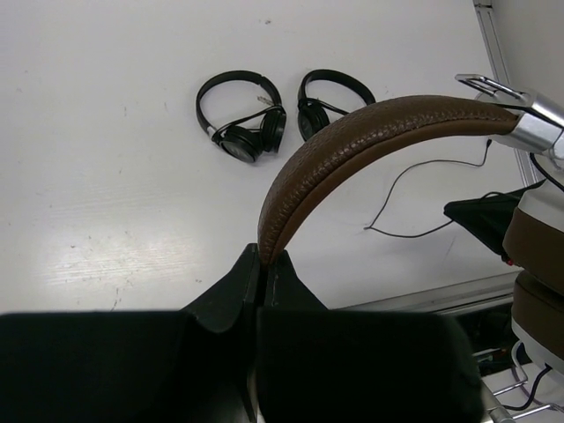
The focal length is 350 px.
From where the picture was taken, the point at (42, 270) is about 48.8 centimeters away.
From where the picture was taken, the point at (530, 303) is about 15.6 centimeters away.
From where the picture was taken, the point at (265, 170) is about 60.2 centimeters away.
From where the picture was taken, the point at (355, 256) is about 61.6 centimeters away.
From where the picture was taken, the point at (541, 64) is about 77.8 centimeters away.
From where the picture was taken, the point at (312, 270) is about 59.1 centimeters away.
